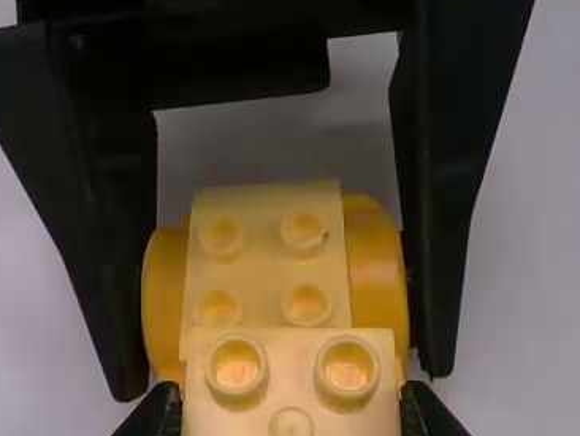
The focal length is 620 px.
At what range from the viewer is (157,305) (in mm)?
126

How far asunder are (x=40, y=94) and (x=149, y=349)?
0.06 metres

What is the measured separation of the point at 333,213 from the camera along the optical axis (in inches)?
4.97

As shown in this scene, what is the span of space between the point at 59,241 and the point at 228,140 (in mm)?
80

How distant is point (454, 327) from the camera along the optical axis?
127 millimetres

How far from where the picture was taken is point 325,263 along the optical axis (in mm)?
120

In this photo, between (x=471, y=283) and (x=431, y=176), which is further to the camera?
(x=471, y=283)

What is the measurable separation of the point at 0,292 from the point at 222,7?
106 millimetres

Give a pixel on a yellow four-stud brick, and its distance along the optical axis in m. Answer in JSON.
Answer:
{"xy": [292, 430], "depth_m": 0.089}

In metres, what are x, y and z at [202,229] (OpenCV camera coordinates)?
(-0.018, 0.002, 0.124)

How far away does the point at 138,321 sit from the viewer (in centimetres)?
13.6

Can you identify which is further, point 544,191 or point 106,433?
point 544,191

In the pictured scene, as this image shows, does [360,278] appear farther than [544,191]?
No

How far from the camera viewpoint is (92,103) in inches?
4.93

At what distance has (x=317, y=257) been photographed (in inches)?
4.75

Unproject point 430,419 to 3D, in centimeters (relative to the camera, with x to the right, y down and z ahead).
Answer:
(1.8, 2.5, 7.9)

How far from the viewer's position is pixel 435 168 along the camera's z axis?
116 millimetres

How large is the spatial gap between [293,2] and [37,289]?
10.6 cm
